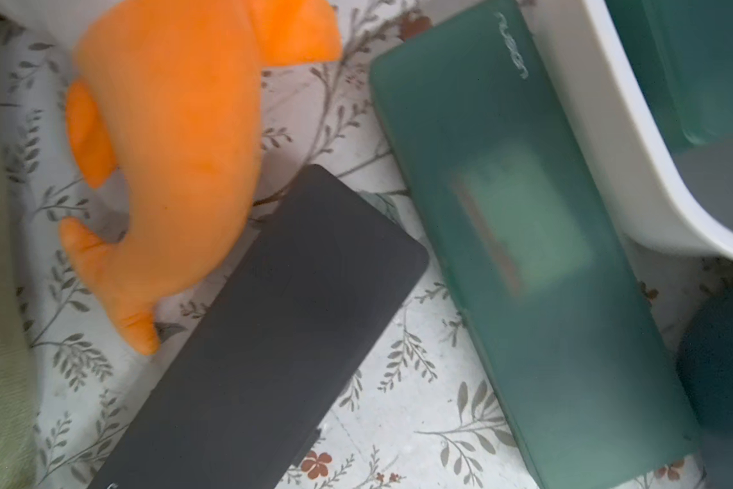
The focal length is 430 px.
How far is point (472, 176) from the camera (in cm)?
18.3
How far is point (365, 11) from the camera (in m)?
0.20
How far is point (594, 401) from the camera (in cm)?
18.0
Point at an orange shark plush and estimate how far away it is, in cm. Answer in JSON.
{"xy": [171, 22], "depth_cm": 14.3}
